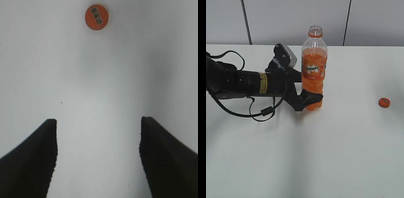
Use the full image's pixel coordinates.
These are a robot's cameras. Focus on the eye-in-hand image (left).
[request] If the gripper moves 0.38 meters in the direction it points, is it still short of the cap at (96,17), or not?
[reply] nope
